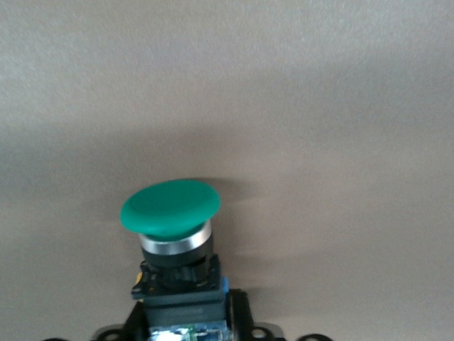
Query: Before I do anything, I need to know how wide the green button is.
Result: around 3.8 cm
Query: Depth of the green button from the viewer?
Result: around 11.3 cm
